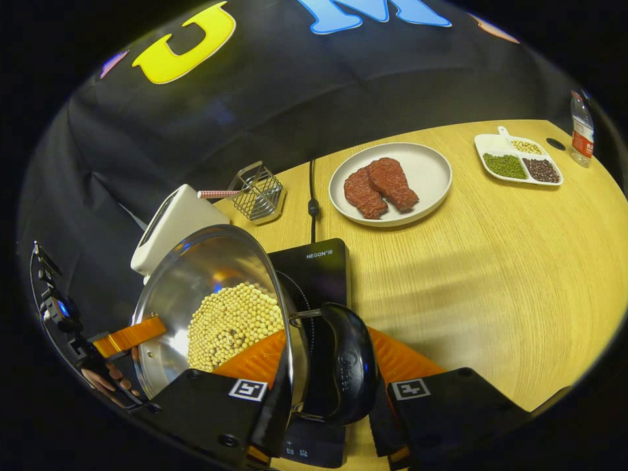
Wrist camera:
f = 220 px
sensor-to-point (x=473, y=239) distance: 211 mm
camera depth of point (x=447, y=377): 53 mm
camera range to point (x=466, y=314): 167 mm
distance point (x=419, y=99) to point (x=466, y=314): 498 mm
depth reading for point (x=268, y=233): 408 mm
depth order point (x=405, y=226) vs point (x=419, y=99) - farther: Point (x=419, y=99)
